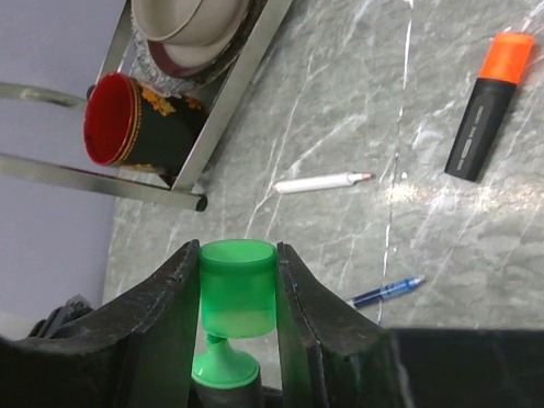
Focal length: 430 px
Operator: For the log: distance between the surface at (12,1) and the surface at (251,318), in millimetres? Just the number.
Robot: 695
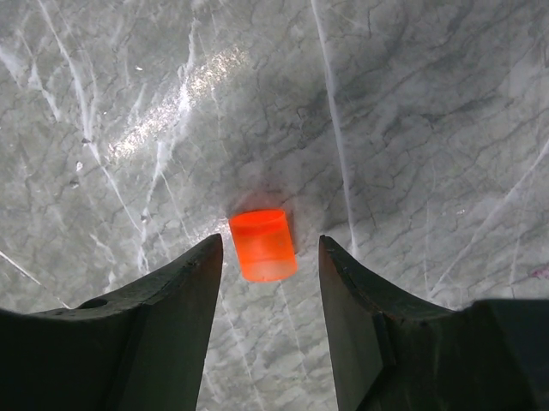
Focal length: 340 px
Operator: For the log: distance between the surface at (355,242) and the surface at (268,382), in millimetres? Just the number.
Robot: 118
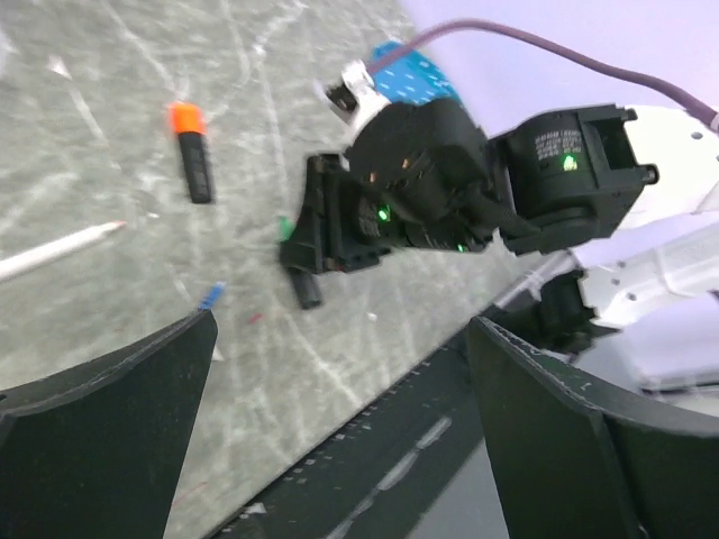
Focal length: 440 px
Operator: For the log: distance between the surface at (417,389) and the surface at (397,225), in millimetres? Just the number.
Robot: 231
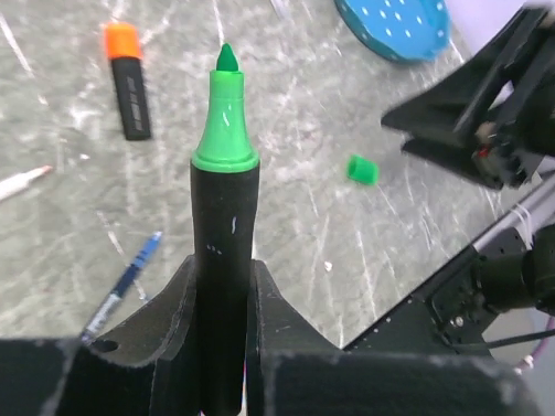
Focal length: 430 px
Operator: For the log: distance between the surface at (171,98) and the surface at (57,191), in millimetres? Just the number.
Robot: 135
